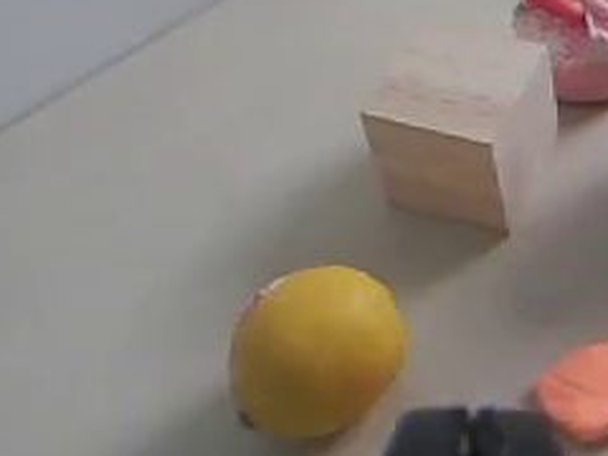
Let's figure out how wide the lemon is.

6.3 cm

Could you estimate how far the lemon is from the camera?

44.9 cm

